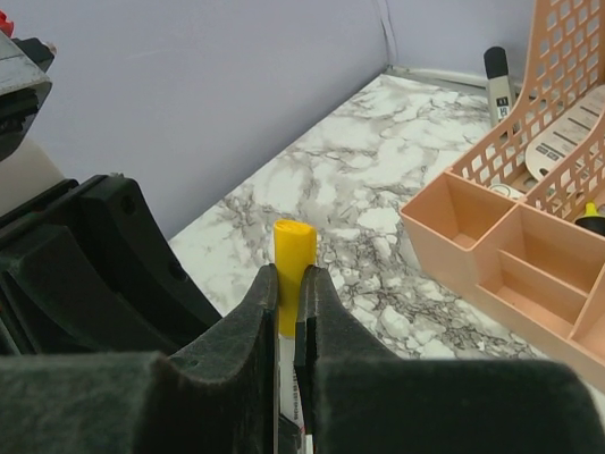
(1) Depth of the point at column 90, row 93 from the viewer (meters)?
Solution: Approx. 0.590 m.
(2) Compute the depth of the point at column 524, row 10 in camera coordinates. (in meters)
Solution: Approx. 0.530 m.
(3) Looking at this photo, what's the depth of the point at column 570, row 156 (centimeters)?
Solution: Approx. 36.8 cm.
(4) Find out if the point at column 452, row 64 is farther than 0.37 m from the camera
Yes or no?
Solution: Yes.
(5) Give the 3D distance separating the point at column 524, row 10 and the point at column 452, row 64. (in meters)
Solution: Approx. 0.166 m.
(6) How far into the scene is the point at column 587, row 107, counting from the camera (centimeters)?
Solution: Approx. 47.3 cm.
